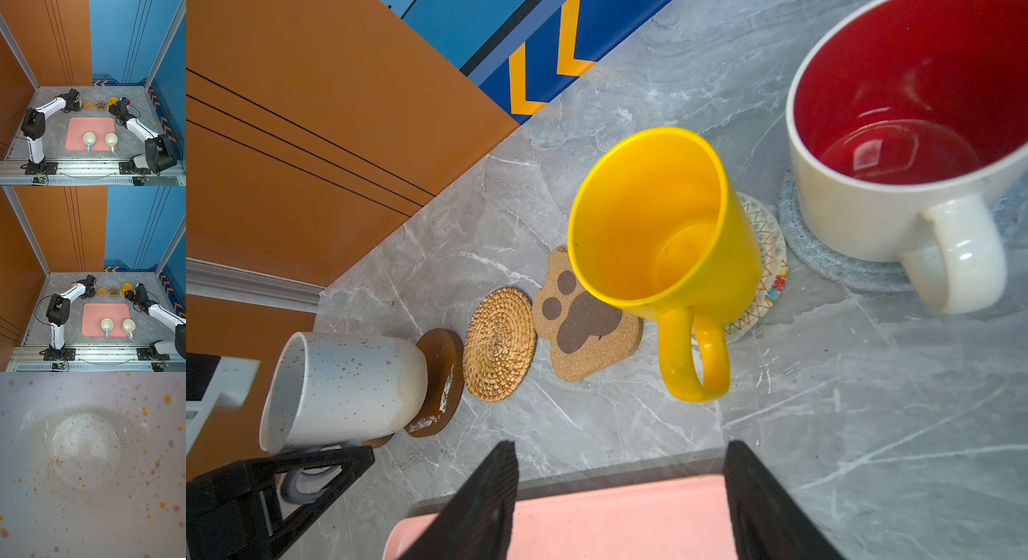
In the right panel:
Operator: How far in front of the tool tip does the speckled mug at pixel x=343, y=384 sit along the gripper's pointing direction, ignoring sideways offset? No need to be exact.
Robot: The speckled mug at pixel x=343, y=384 is 14 cm ahead.
Operator: how far do I still have to push forward to be even with the red mug at pixel x=920, y=137
No need to be exact.
Robot: About 12 cm, forward only.
Operator: how far to the yellow mug at pixel x=654, y=233 from the fingertips
No need to be exact.
Robot: The gap is 14 cm.
Operator: need to line the fingers up with the brown disc at pixel x=441, y=378, which way, left or right?
Robot: Left for the brown disc at pixel x=441, y=378.
